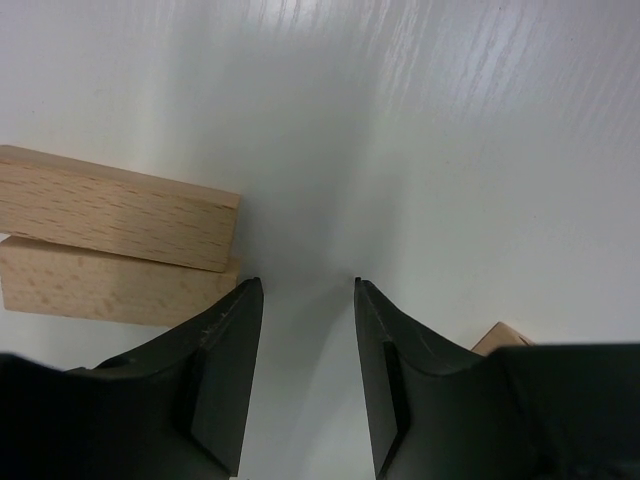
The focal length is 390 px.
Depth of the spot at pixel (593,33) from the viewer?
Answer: About 0.124 metres.
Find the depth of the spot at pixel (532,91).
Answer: About 0.130 metres.
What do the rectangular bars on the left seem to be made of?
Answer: They seem to be made of light-coloured wood.
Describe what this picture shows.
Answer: Two black gripper fingers reach over a smooth, pale, shiny surface, with two wooden blocks on the left and part of another wooden piece at the lower right.
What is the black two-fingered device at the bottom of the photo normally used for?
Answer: It is normally used for gripping and picking up objects.
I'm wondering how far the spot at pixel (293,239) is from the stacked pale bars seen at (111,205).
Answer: About 0.060 metres.
